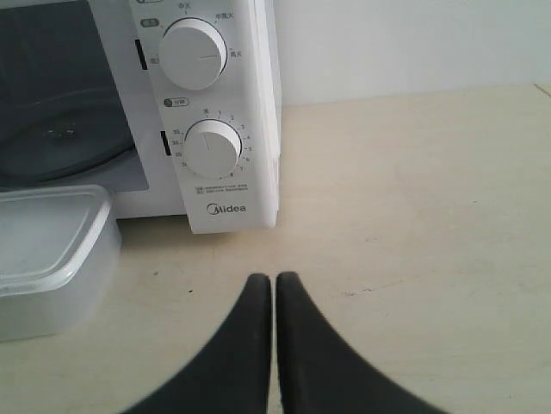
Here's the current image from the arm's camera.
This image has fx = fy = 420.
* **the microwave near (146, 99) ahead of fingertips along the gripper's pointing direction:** 23.9 centimeters
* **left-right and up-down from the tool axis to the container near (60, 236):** left by 17.5 centimeters and down by 8.7 centimeters
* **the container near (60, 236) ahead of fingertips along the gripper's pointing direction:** 21.9 centimeters
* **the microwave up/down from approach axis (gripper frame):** up by 2.2 centimeters
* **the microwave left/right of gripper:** left
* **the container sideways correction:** left by 17.5 centimeters
